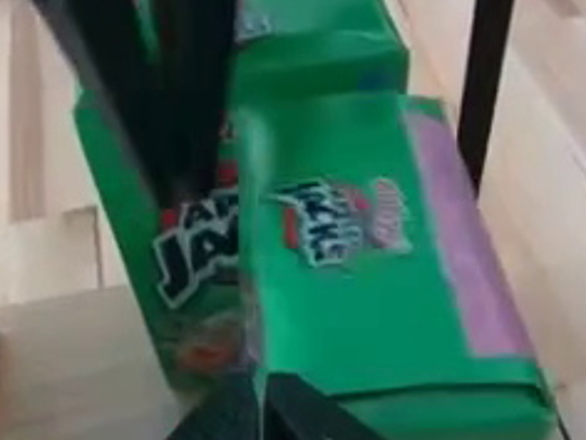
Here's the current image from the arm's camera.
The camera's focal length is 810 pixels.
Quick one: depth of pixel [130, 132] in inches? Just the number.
5.0
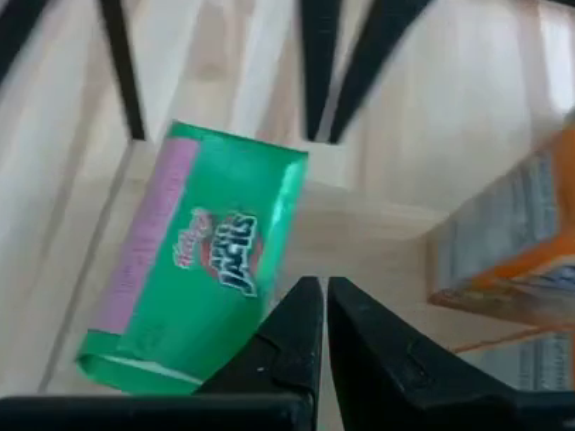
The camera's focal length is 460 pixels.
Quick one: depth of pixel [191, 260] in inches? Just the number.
4.4
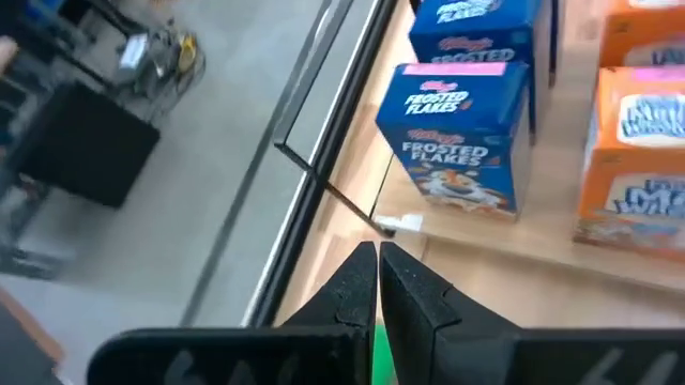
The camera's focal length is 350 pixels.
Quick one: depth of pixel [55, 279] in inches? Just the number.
91.3
